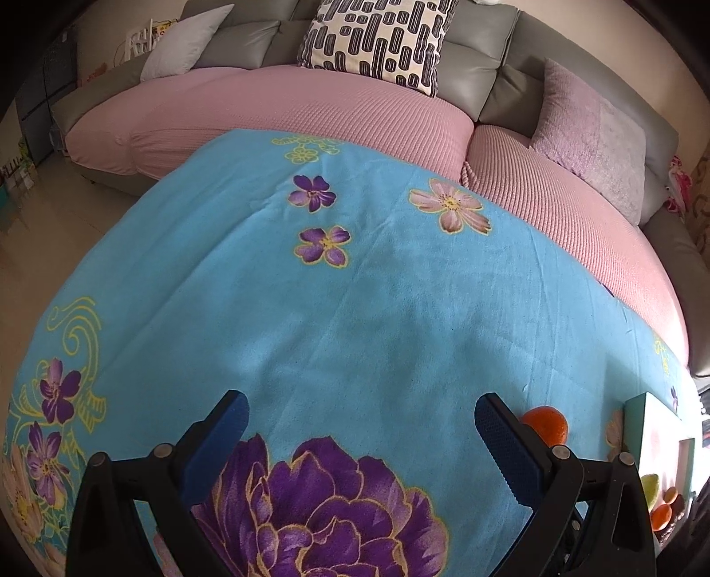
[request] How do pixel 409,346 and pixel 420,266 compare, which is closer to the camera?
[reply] Pixel 409,346.
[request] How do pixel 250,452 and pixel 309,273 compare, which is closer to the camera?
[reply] Pixel 250,452.
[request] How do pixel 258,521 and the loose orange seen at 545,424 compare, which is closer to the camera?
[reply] Pixel 258,521.
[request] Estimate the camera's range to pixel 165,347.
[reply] 13.6 cm.
